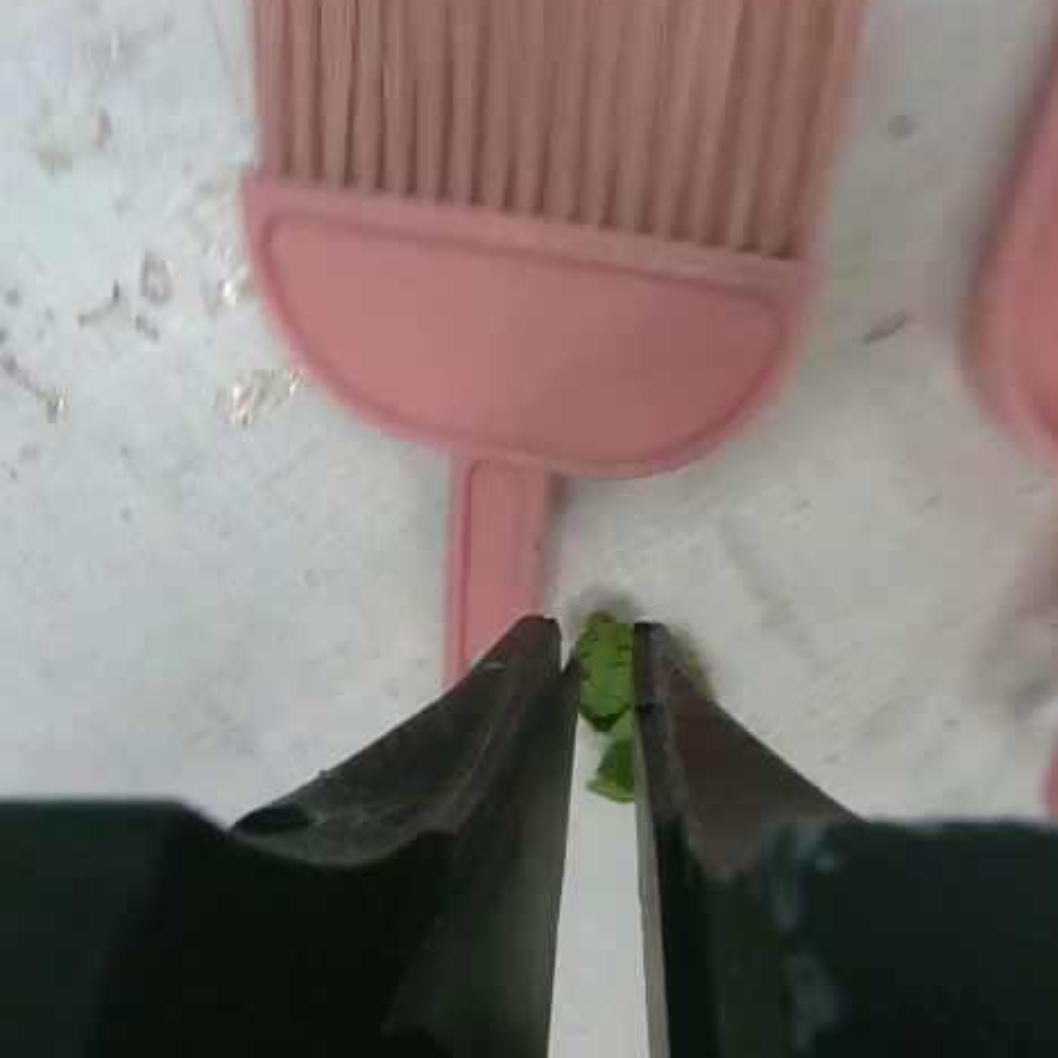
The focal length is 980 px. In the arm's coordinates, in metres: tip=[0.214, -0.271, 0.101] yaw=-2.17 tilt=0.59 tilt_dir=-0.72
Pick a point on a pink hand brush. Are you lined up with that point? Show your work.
Pink hand brush: at (538, 186)
Spot straight below the gripper: (580, 484)
Offset right in the image ≈ -0.010 m
Offset up in the image ≈ 0.067 m
Image right, in the arm's axes = (cos(yaw), sin(yaw)) = (cos(-2.17), sin(-2.17)) = (-0.564, -0.826)
Image up, in the arm's axes = (-sin(yaw), cos(yaw)) = (0.826, -0.564)
Move = offset right × image right + offset up × image up = -0.010 × (-0.564, -0.826) + 0.067 × (0.826, -0.564) = (0.061, -0.030) m
New position = tip + move = (0.214, -0.271) + (0.061, -0.030) = (0.275, -0.301) m
Distance to move = √(0.061² + (-0.030)²) = 0.068 m
Lined up (within 0.02 m)? 0.068 ≥ 0.02, so no
